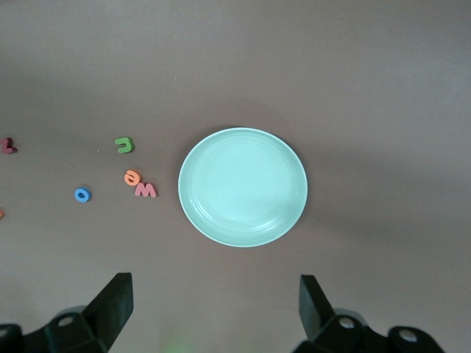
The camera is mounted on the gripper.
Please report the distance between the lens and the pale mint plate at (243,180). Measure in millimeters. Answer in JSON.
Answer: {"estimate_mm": 456}
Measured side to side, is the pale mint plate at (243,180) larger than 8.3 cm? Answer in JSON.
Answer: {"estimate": true}
